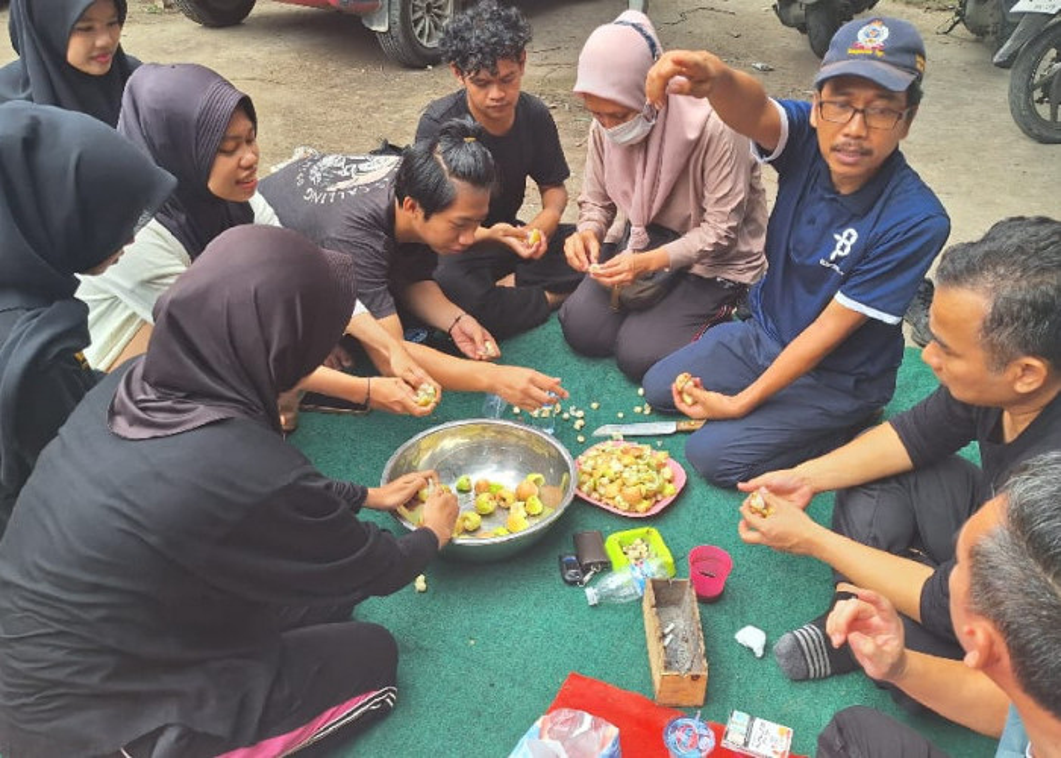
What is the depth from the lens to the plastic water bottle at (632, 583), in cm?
273.2
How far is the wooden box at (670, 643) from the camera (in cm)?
244.6
